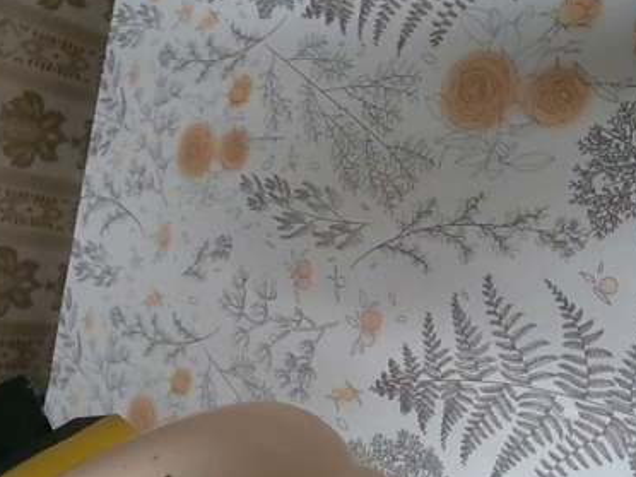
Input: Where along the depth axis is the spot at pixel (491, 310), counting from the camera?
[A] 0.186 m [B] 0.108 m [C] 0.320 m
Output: [C]
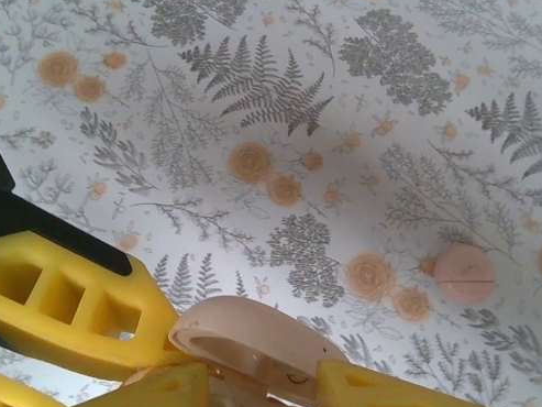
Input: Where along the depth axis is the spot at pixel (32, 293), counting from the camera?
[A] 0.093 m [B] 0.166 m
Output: [A]
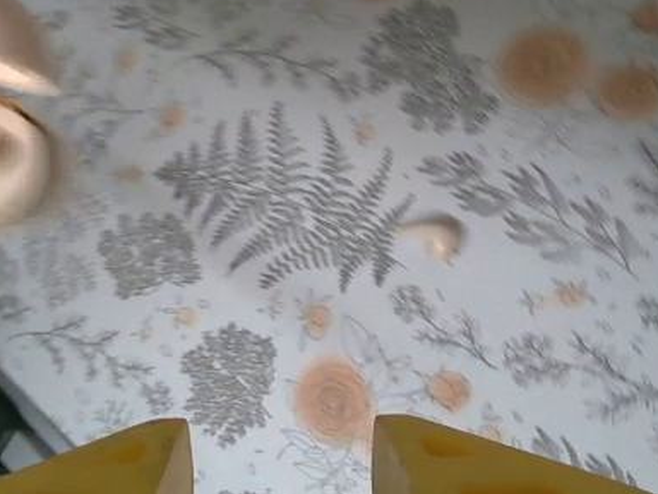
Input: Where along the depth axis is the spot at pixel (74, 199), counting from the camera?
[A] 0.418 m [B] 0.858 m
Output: [A]
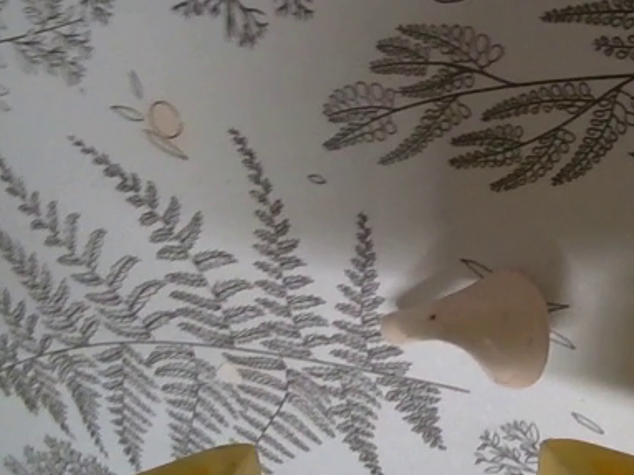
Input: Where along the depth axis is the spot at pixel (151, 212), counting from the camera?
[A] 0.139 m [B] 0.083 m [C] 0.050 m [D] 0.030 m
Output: [A]
